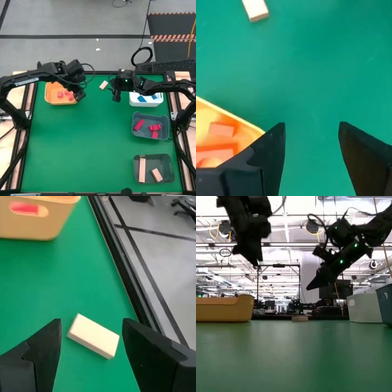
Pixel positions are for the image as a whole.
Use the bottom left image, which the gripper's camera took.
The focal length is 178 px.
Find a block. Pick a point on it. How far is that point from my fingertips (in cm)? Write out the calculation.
Where the fingertips would meet: pixel (91, 325), depth ≈ 10.9 cm
Block: pixel (93, 336), depth ≈ 21.4 cm
Ahead = object depth - fingertip depth = 21.4 - 10.9 = 10.5 cm
Right of the fingertips ≈ 1.2 cm
Down from the fingertips ≈ 3.1 cm
Total distance = sqrt(ahead^2 + right^2 + down^2) = sqrt(10.5^2 + 1.2^2 + 3.1^2) = 11.0 cm
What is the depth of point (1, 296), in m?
0.217
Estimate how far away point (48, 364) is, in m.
0.074
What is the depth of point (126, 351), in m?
0.098
